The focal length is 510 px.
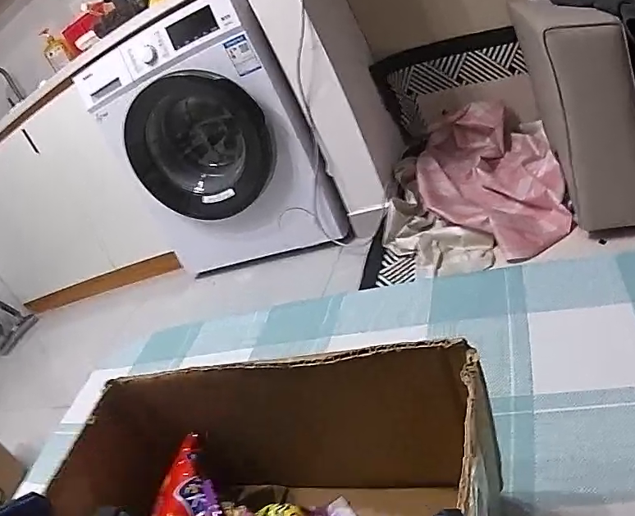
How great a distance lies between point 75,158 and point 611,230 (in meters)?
1.730

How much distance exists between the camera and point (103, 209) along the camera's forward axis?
1.825m

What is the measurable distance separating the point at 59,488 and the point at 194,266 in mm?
1562

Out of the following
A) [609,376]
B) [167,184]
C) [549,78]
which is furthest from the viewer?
[167,184]

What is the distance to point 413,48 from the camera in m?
1.665

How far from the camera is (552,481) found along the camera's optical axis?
21.5 cm

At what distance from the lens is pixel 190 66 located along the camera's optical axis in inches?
51.84

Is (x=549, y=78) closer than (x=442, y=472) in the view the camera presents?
No

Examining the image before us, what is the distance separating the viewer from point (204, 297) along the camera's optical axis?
1.630 m

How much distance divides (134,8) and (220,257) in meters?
0.928

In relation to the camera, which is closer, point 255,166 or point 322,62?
point 322,62

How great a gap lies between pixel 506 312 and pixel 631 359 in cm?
9.9

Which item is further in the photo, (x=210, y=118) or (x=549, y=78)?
(x=210, y=118)

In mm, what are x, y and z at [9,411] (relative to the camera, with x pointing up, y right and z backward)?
(-513, -1154, -1568)

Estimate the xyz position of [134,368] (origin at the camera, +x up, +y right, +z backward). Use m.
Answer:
(-0.106, -0.183, -0.473)

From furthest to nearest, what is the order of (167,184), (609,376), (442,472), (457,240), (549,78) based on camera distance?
(167,184), (457,240), (549,78), (609,376), (442,472)

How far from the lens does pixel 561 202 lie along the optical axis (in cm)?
123.4

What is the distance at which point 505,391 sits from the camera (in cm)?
27.7

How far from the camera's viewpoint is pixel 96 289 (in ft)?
6.840

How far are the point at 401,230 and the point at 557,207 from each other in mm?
432

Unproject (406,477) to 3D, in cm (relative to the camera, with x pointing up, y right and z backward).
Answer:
(-10.3, 4.5, -22.4)

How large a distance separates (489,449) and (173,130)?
152.1cm

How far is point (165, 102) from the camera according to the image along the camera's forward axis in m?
1.396
